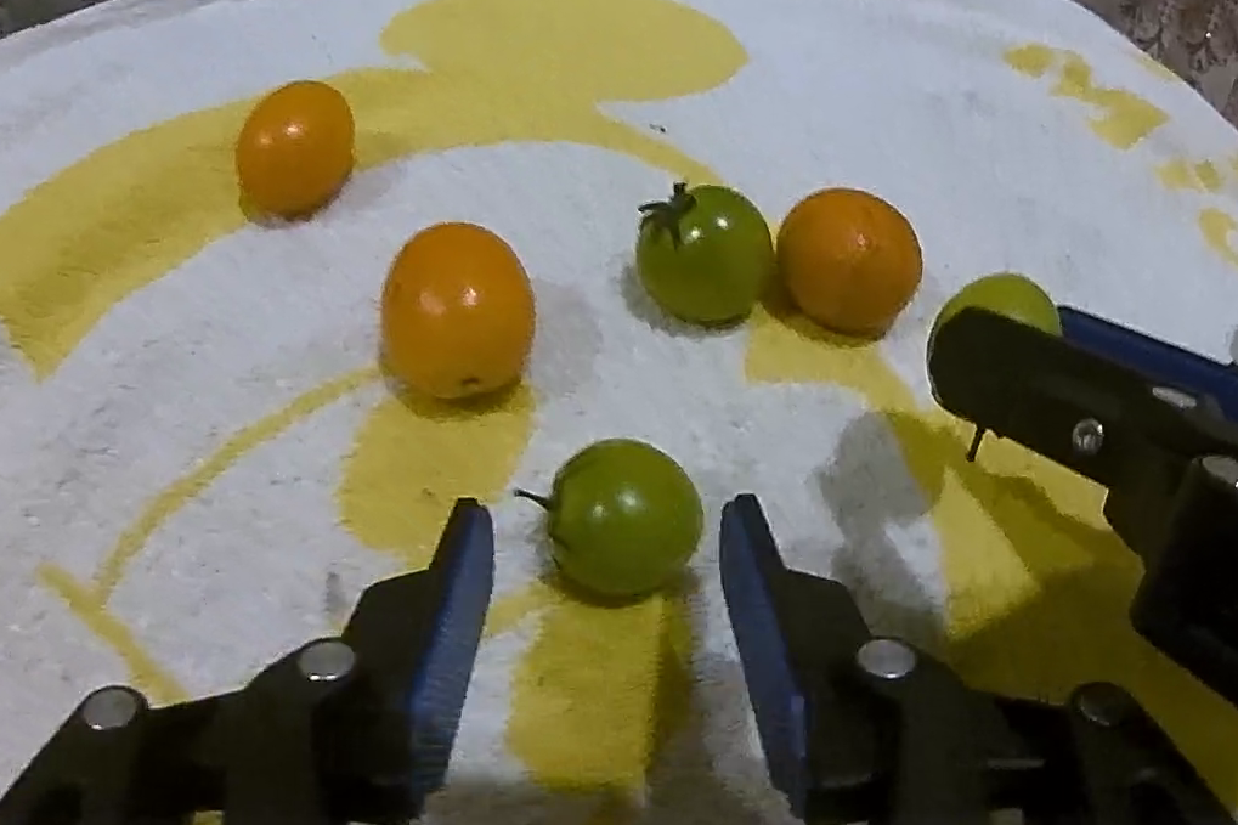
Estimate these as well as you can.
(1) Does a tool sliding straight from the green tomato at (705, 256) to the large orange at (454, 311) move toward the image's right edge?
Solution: no
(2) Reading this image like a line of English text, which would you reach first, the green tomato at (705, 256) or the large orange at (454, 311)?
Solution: the large orange
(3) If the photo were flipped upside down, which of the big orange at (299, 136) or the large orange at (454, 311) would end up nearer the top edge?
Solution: the large orange
